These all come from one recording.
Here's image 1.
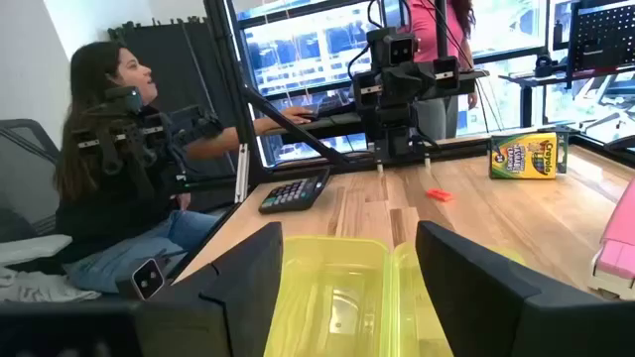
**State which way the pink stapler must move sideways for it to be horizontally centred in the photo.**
Left

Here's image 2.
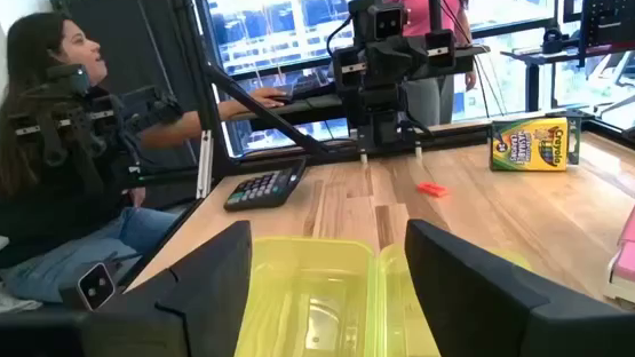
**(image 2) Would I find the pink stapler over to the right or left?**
Right

